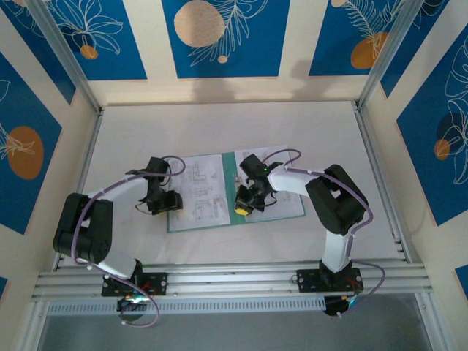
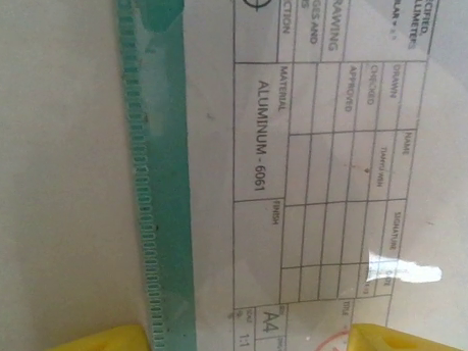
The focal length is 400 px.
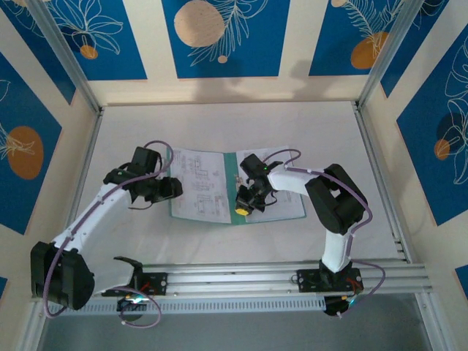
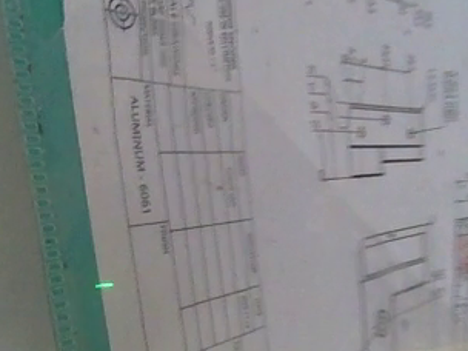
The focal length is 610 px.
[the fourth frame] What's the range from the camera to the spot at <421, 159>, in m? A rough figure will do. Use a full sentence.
The spot at <421, 159> is at a depth of 0.24 metres.
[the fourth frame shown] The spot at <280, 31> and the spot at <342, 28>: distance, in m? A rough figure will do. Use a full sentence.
The straight-line distance between the spot at <280, 31> and the spot at <342, 28> is 0.03 metres.
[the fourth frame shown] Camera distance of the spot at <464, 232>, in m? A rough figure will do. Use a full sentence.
The camera sees the spot at <464, 232> at a depth of 0.25 metres.
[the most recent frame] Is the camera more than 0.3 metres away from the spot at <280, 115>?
No
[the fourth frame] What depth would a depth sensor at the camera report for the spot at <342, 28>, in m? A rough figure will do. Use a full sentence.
The distance between the lens and the spot at <342, 28> is 0.22 metres.
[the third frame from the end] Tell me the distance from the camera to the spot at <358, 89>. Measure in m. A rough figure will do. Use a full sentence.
By my estimate, the spot at <358, 89> is 0.08 metres from the camera.
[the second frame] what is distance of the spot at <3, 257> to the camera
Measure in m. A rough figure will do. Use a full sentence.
From where the picture was taken, the spot at <3, 257> is about 0.08 metres away.
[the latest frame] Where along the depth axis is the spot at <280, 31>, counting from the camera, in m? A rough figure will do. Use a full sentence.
The spot at <280, 31> is at a depth of 0.21 metres.
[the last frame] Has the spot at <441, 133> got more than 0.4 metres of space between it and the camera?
No
